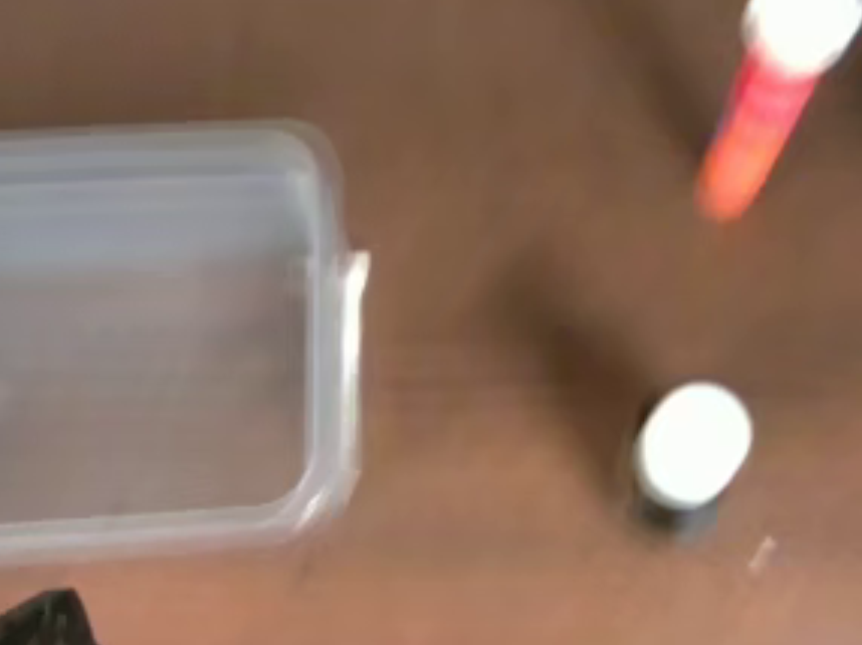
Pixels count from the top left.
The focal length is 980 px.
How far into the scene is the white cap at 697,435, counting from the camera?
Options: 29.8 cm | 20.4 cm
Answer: 29.8 cm
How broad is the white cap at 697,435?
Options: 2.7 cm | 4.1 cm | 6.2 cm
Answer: 4.1 cm
